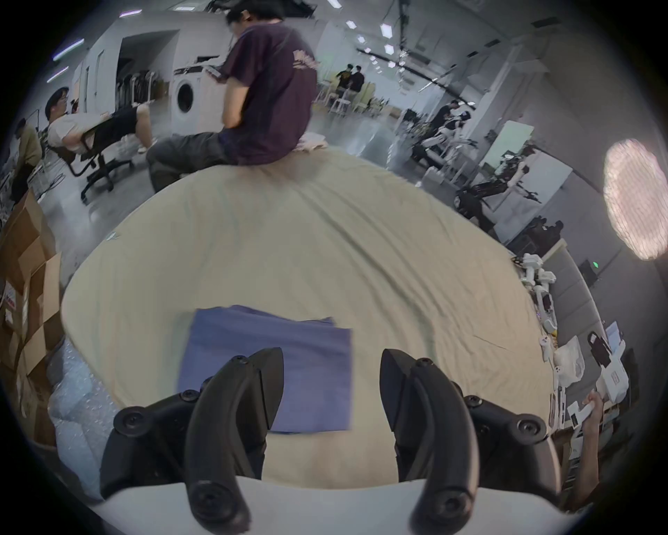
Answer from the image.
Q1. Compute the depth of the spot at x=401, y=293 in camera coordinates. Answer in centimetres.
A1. 44.6 cm from the camera.

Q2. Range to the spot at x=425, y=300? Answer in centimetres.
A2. It's 45.9 cm away.

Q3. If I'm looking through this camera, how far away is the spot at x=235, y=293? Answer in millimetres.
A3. I'd estimate 323 mm.

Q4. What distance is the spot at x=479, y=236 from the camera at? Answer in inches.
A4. Looks like 35.7 in.

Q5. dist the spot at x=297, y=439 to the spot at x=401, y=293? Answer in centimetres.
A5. They're about 36.8 cm apart.

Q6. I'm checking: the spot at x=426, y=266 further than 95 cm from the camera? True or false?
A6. False.

